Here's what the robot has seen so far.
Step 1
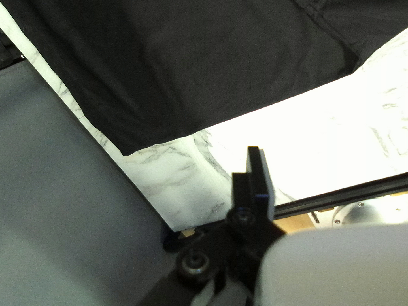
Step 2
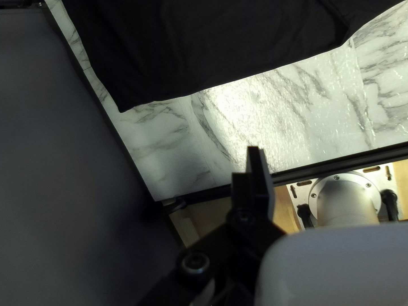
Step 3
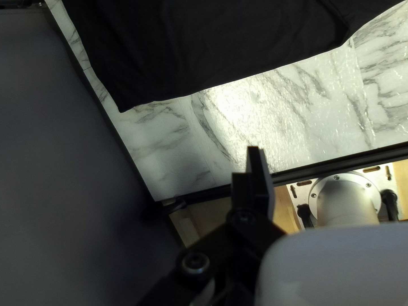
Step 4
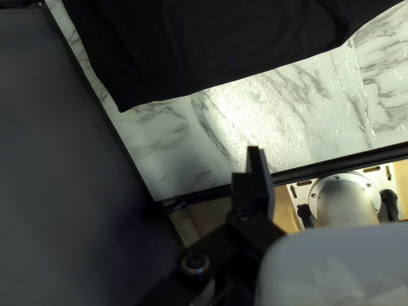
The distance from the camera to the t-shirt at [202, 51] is 20 inches.
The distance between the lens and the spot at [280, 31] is 19 inches.
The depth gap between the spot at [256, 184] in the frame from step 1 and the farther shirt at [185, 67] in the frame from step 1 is 14 inches.
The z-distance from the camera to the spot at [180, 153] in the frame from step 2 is 25 inches.
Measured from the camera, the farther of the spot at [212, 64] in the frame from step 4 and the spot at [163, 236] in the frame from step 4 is the spot at [163, 236] in the frame from step 4.
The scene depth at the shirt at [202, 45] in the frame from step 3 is 20 inches.
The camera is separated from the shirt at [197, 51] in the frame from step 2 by 21 inches.
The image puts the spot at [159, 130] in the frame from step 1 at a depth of 21 inches.
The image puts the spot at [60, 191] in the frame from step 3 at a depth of 21 inches.
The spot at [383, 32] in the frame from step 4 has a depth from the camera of 17 inches.
